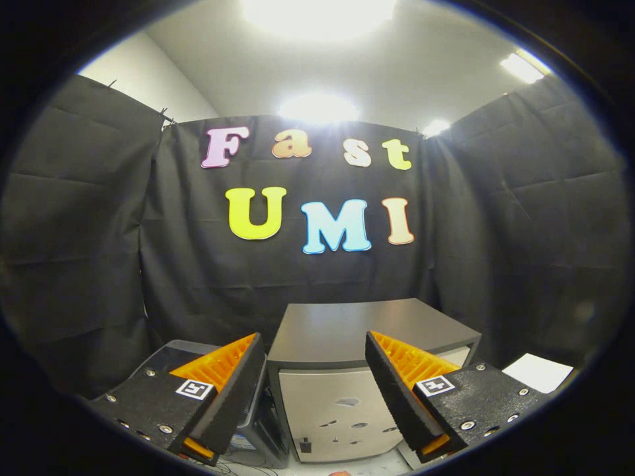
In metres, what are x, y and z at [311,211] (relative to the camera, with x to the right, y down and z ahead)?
(-0.033, -0.158, 1.135)

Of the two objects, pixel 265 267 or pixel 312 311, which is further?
pixel 265 267

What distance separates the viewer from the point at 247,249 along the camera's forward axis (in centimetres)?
106.2

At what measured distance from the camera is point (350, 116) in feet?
8.945

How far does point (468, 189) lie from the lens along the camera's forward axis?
899 mm

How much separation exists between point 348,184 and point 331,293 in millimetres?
688

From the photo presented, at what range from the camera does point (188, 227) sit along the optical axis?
0.972m

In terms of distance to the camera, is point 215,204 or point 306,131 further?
point 306,131

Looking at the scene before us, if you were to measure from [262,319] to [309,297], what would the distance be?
27.8cm

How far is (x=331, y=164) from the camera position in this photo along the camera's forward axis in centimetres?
118.8

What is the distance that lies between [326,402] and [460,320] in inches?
36.65

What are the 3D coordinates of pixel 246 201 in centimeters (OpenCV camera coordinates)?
(-37.4, -22.5, 108.8)

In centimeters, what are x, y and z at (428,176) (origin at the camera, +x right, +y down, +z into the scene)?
(70.8, -45.5, 120.6)

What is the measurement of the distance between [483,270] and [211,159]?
1.558 metres

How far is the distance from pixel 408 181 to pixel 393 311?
1048mm

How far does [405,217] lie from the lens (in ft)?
3.816

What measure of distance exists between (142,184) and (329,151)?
3.605ft

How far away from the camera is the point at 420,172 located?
1.242 metres

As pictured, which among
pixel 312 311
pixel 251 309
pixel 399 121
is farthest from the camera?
pixel 399 121

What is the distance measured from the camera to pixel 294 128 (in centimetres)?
120.3

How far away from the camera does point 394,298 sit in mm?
1097

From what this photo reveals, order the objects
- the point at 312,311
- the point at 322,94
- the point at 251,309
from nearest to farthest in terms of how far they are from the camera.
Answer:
1. the point at 312,311
2. the point at 251,309
3. the point at 322,94

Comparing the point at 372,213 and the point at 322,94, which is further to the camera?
the point at 322,94
